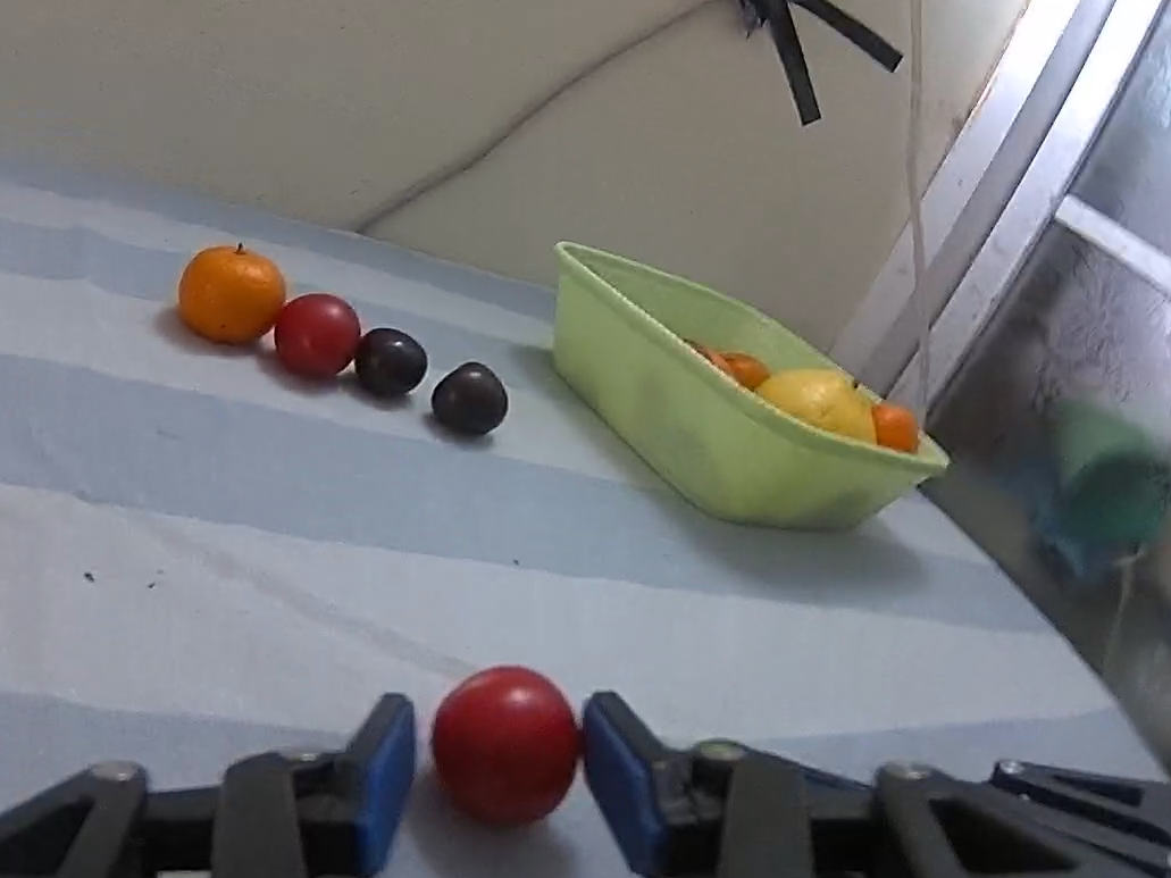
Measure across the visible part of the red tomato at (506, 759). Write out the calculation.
Actual span ~ 3.1 cm
Edge pixels: (506, 666), (506, 827)
Apparent span = 827 - 666 = 161 px
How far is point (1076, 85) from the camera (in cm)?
51.6
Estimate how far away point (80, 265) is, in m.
0.277
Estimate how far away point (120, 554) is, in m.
0.174
